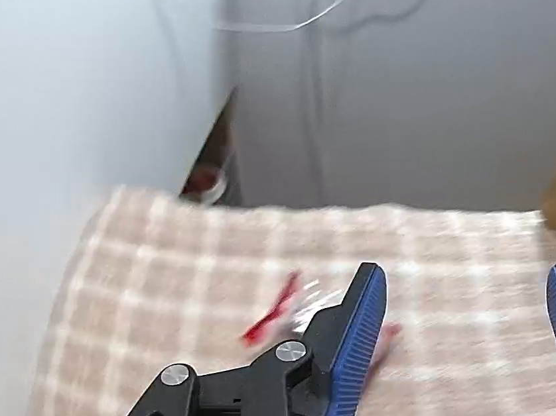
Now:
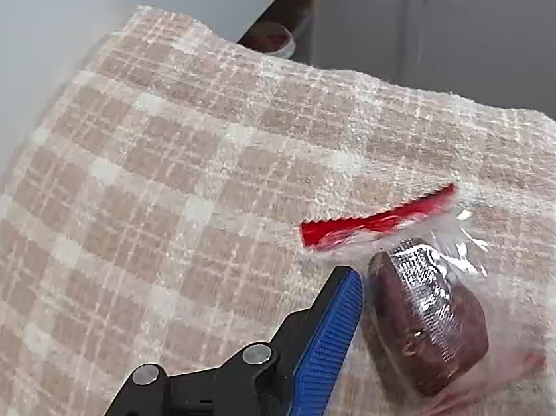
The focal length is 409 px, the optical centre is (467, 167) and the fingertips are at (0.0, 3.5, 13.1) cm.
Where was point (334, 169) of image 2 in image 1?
[266, 271]
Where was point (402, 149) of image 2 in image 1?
[302, 251]
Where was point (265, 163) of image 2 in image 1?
[226, 276]
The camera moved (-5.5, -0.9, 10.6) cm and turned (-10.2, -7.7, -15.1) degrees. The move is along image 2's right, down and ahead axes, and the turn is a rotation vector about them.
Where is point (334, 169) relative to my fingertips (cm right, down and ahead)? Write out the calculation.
In image 1: (266, 271)
Lens distortion: too large to triangulate
Estimated depth ≈ 15.4 cm
Right of the camera ≈ -5.2 cm
Down from the camera ≈ 0.1 cm
From the fingertips = (right, down, depth) - fingertips = (-5.2, 0.1, 15.4) - (0.0, 3.5, 13.1) = (-5.2, -3.4, 2.3) cm
Between the fingers? no
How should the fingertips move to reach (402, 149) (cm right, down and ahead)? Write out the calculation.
In image 1: (302, 251)
Lens distortion: too large to triangulate
Estimated depth ≈ 16.9 cm
Right of the camera = (x - centre x) · depth / focal length = (402 - 467) · 16.9 / 409 = -2.7 cm
Down from the camera = (y - centre y) · depth / focal length = (149 - 167) · 16.9 / 409 = -0.7 cm
From the fingertips = (right, down, depth) - fingertips = (-2.7, -0.7, 16.9) - (0.0, 3.5, 13.1) = (-2.7, -4.2, 3.8) cm
Between the fingers? no
